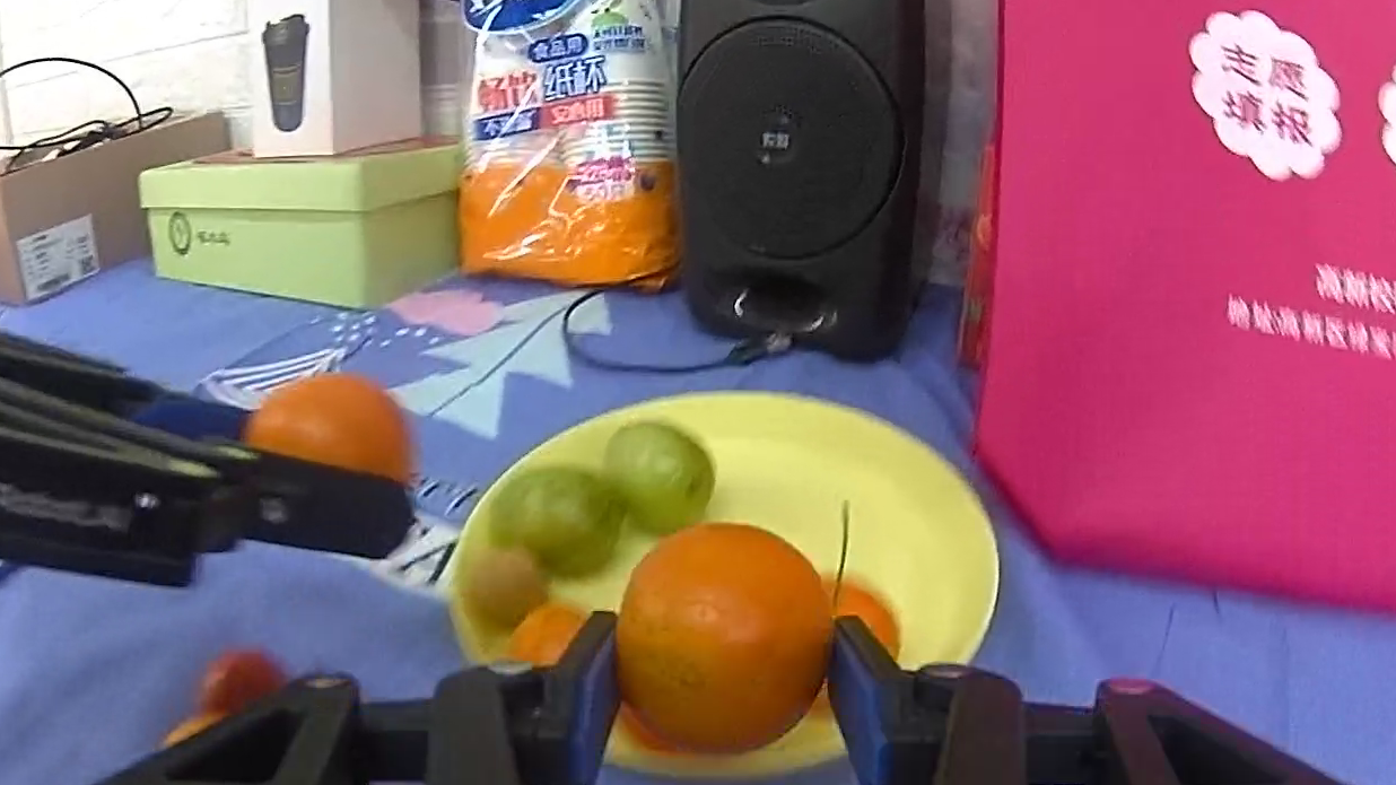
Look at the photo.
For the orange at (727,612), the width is 33 mm.
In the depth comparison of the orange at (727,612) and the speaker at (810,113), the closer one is the orange.
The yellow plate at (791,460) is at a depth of 346 mm.
